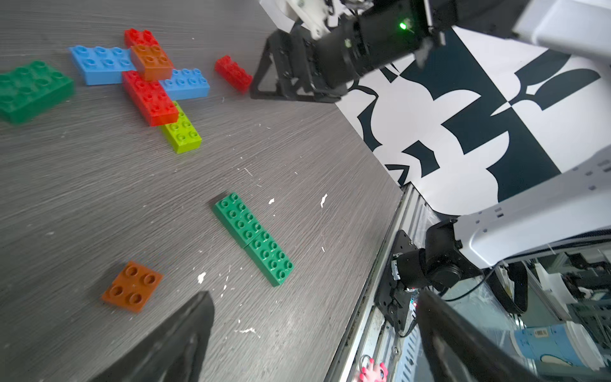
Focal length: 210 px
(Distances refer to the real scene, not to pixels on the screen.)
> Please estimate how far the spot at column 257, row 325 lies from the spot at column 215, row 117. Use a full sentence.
The spot at column 215, row 117 lies at a distance from the spot at column 257, row 325 of about 11.5 inches.
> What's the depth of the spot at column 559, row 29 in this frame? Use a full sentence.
The photo places the spot at column 559, row 29 at a depth of 6.7 inches.
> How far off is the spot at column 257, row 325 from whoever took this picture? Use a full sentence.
The z-distance from the camera to the spot at column 257, row 325 is 10.0 inches.
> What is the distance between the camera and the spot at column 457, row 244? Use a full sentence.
The spot at column 457, row 244 is at a depth of 12.9 inches.
